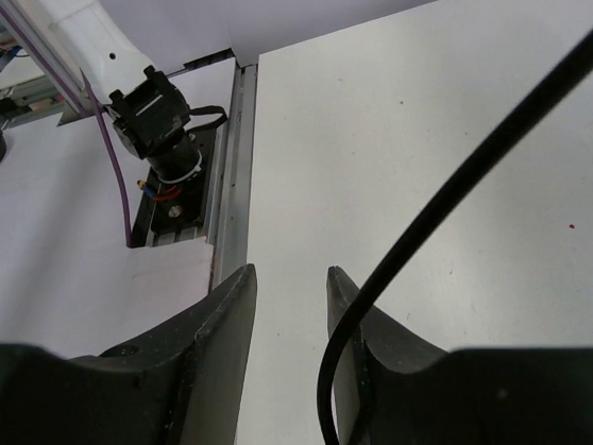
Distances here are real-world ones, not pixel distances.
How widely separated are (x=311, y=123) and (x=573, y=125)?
309 mm

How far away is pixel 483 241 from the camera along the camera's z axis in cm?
37.9

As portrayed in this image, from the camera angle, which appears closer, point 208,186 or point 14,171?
point 208,186

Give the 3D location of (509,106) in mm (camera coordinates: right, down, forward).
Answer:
(249, -135, 478)

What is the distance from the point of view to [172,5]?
72.0cm

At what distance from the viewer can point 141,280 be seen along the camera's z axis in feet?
1.578

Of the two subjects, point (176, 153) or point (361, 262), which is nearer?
point (361, 262)

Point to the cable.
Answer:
(478, 160)

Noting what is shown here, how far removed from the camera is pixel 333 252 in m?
0.424

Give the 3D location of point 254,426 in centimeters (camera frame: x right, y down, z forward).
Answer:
(-3.4, 16.7, 33.7)

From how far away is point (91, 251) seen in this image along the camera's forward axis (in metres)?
0.544

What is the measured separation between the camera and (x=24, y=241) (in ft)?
1.988

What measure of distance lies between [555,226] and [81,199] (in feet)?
2.026

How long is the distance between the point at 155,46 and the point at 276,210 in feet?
1.575

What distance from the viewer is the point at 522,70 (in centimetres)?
51.1

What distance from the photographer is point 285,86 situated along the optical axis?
2.149 ft

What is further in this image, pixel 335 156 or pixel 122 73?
pixel 335 156

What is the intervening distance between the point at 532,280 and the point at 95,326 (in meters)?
0.442
